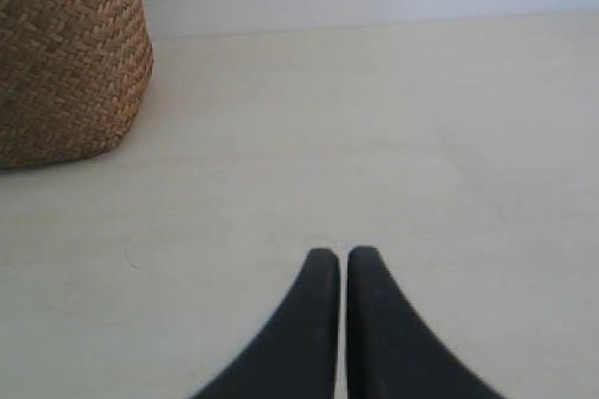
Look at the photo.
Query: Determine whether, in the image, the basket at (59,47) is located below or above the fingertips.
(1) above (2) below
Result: 1
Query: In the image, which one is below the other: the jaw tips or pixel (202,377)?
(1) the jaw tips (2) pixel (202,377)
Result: 2
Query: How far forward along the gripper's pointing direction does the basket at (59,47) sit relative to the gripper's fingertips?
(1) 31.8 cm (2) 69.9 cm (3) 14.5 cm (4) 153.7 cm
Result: 1
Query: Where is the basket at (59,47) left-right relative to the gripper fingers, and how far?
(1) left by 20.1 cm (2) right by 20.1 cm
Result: 1
